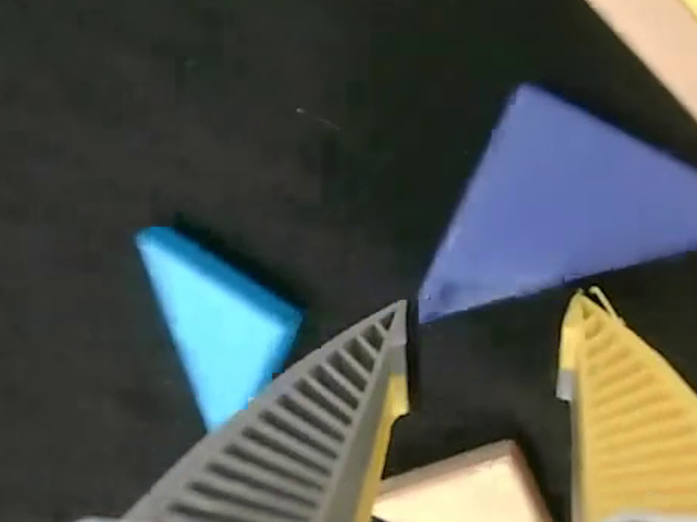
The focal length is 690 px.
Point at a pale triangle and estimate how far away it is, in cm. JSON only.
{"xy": [467, 518], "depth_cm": 13.4}
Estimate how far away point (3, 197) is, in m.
0.147
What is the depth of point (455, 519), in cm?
13.4
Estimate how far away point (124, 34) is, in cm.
13.3
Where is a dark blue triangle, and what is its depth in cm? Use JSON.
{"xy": [589, 204], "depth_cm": 12.3}
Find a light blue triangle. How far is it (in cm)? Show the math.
Pixel: (216, 312)
Endpoints: (169, 332), (284, 288)
Apparent size = √((284 - 169)² + (332 - 288)²) = 123 px
Actual size ≈ 2.3 cm
Depth = focal length · actual size / apparent size = 690 · 2.3 / 123 = 12.9 cm
